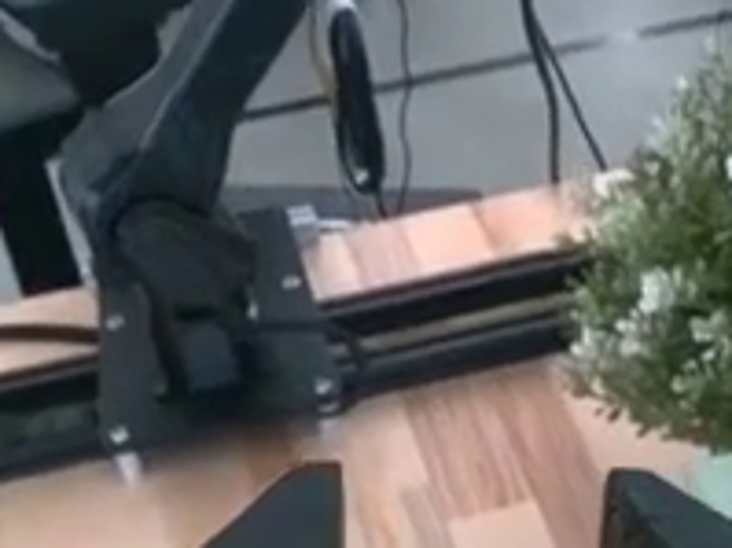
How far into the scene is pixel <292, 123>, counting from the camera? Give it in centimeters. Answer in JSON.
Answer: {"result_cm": 285.6}
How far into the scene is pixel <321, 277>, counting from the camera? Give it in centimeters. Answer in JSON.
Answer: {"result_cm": 73.9}
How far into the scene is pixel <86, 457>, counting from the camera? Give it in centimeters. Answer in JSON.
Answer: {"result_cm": 62.6}
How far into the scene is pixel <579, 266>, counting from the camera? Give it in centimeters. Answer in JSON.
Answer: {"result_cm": 68.5}
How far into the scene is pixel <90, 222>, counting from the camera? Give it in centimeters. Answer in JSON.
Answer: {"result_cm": 58.7}
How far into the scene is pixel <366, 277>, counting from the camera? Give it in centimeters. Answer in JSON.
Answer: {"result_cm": 73.2}
